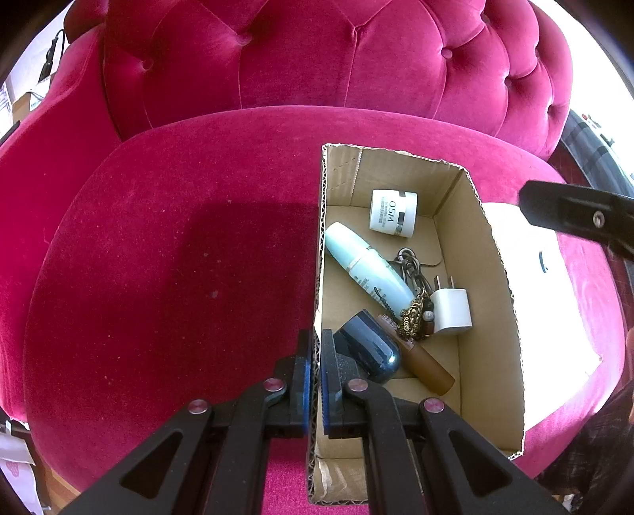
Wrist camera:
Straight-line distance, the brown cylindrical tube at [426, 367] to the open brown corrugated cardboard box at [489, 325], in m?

0.057 m

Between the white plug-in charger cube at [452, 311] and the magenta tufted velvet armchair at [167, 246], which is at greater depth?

the magenta tufted velvet armchair

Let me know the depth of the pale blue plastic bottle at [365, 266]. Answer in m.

0.181 m

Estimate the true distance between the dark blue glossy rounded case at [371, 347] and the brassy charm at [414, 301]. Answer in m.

0.051 m

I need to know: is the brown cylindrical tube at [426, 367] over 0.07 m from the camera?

yes

